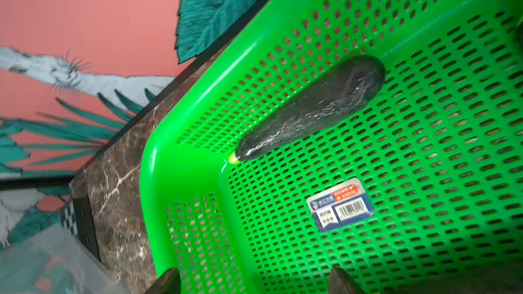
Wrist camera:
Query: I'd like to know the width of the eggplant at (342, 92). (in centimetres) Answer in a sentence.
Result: Side to side, the width of the eggplant at (342, 92) is about 3.7 centimetres.
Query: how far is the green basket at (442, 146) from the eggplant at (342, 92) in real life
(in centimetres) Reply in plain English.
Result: Straight-line distance, the eggplant at (342, 92) to the green basket at (442, 146): 8.5 centimetres.
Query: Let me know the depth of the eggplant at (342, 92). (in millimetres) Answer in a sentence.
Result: The eggplant at (342, 92) appears at a camera distance of 160 millimetres.
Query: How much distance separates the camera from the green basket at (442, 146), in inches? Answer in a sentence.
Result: The distance between the lens and the green basket at (442, 146) is 6.1 inches.
